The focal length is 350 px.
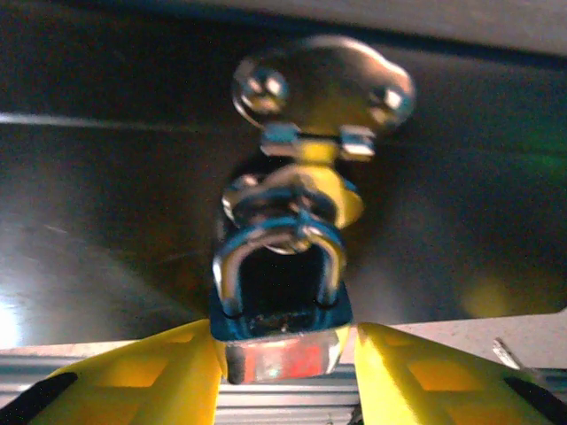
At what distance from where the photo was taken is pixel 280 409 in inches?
17.02

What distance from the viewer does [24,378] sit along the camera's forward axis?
12.70 inches

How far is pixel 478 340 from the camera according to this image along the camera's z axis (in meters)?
0.43

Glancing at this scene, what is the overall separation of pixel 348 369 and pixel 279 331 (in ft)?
1.27

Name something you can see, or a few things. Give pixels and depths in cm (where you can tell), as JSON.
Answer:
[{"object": "dark box", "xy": [106, 221]}, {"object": "hasp", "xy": [322, 89]}, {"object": "padlock", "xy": [279, 353], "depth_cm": 7.9}]

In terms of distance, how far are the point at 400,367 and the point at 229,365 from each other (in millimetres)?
37

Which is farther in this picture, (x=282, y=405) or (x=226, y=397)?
(x=282, y=405)

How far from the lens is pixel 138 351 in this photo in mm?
71

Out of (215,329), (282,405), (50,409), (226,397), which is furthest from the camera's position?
(282,405)

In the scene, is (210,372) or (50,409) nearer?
(50,409)

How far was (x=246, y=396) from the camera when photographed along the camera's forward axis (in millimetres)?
403

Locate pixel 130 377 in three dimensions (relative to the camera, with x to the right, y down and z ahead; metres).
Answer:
(-0.031, 0.034, 0.070)

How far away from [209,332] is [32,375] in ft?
1.15

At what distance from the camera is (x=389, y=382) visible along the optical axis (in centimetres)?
6.4

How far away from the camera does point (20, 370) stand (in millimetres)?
319

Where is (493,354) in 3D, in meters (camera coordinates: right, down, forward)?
(0.281, 0.191, 0.457)

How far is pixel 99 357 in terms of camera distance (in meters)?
0.07

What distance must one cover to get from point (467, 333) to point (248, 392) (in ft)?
0.90
